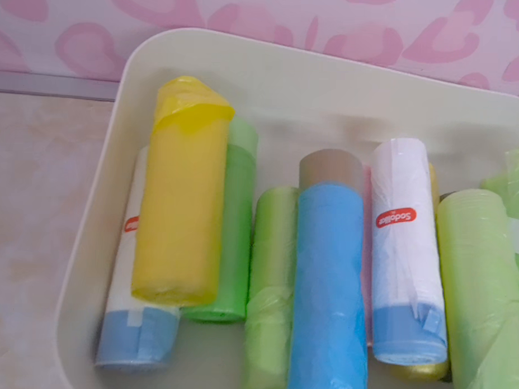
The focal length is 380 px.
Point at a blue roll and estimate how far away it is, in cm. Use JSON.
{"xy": [328, 359], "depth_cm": 20.3}
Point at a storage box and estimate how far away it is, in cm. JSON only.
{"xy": [313, 100], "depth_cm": 33.0}
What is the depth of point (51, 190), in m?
0.287
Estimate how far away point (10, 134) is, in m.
0.297
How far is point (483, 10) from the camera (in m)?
0.327
